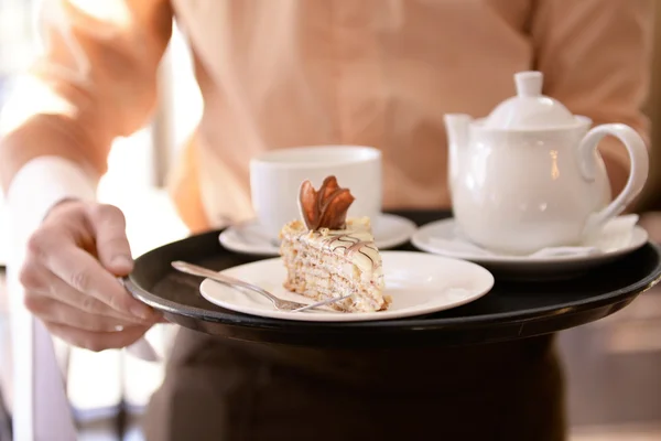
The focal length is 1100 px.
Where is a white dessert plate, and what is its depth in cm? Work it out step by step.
Position in the image: (400, 282)
Opposite edges: (202, 293), (492, 282)
Size in the image = sqrt((492 - 202)**2 + (293 - 282)**2) = 290 px
Physical size ~ 20.2 cm
Depth = focal length * physical size / size in the image = 1100 * 20.2 / 290 = 76.6 cm
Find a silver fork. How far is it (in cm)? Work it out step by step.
Position in the image: (250, 287)
Opposite edges: (173, 265), (338, 311)
Size in the image = sqrt((338 - 173)**2 + (311 - 265)**2) = 171 px
Physical size ~ 12.1 cm
Depth = focal length * physical size / size in the image = 1100 * 12.1 / 171 = 77.8 cm
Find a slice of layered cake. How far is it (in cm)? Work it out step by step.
Position in the image: (333, 251)
Opposite edges: (302, 183), (359, 311)
Size in the image = sqrt((359 - 302)**2 + (311 - 183)**2) = 140 px
Physical size ~ 9.9 cm
Depth = focal length * physical size / size in the image = 1100 * 9.9 / 140 = 77.8 cm
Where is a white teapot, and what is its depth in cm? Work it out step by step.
Position in the image: (535, 173)
Opposite edges: (450, 173), (648, 169)
Size in the image = sqrt((648 - 450)**2 + (173 - 169)**2) = 198 px
Physical size ~ 14.7 cm
Depth = focal length * physical size / size in the image = 1100 * 14.7 / 198 = 81.7 cm
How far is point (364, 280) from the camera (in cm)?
73.6
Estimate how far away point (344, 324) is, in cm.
66.9
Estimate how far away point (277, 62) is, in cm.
103.9
